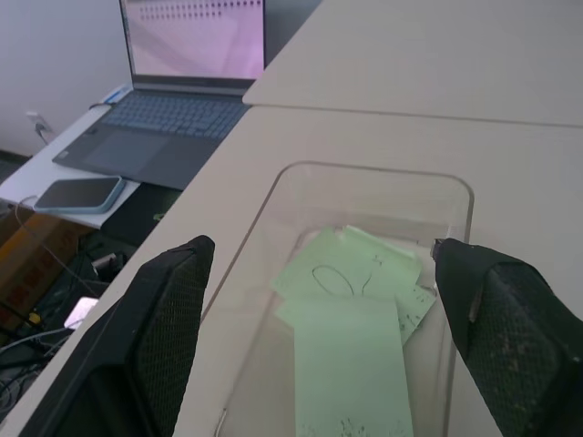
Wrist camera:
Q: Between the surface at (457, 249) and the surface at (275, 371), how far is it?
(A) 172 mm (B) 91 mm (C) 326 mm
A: (A) 172 mm
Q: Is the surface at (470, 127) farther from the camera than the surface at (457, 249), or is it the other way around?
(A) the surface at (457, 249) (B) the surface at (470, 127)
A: (B) the surface at (470, 127)
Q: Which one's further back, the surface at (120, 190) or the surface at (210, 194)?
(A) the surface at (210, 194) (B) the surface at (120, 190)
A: (B) the surface at (120, 190)
